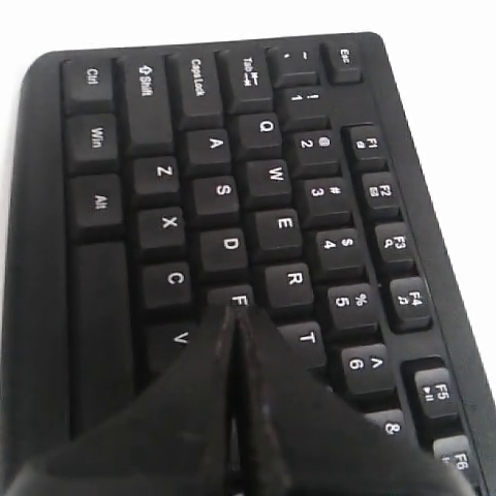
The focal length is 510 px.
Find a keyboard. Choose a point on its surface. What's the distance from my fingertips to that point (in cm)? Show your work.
Where the fingertips would meet: at (235, 370), depth ≈ 12.0 cm
Keyboard: at (105, 156), depth ≈ 17.1 cm
Ahead = object depth - fingertip depth = 17.1 - 12.0 = 5.1 cm
Right of the fingertips ≈ -4.3 cm
Down from the fingertips ≈ -5.8 cm
Distance = √(ahead² + right² + down²) = √(5.1² + (-4.3)² + (-5.8)²) = 8.8 cm
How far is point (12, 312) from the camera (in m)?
0.156
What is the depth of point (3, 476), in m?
0.142
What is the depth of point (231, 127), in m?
0.183
